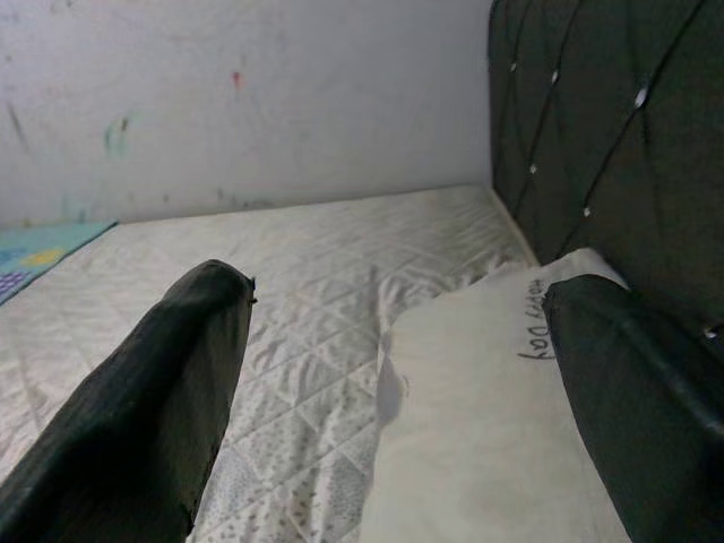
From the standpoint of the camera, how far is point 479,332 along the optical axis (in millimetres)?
488

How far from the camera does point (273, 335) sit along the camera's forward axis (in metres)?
0.817

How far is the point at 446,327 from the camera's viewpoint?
1.752 ft

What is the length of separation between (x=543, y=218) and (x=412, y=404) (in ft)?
1.805

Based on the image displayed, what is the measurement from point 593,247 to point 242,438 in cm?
54.6

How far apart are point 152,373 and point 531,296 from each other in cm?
50.9

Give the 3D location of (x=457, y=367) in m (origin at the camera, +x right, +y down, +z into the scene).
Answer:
(0.093, 0.098, 0.452)

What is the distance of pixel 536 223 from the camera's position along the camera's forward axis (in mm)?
902

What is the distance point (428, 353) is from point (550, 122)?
1.588 ft

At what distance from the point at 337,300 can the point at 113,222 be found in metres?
1.005

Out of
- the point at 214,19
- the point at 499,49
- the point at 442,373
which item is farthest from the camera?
the point at 214,19

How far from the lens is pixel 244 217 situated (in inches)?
54.88

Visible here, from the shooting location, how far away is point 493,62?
1.131 m

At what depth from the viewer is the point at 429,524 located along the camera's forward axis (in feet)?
1.079

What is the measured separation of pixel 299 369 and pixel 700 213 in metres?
0.552

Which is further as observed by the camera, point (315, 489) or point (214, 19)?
point (214, 19)

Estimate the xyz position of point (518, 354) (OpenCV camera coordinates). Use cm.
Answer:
(14.6, 8.2, 43.2)

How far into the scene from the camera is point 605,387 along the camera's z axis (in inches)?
3.19

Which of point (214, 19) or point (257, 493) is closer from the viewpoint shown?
point (257, 493)

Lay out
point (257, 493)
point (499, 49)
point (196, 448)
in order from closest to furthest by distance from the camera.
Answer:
point (196, 448), point (257, 493), point (499, 49)

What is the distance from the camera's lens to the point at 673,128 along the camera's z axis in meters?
0.432

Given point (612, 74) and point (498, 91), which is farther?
point (498, 91)

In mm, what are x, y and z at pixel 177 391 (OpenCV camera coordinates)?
(-26, 17, 64)
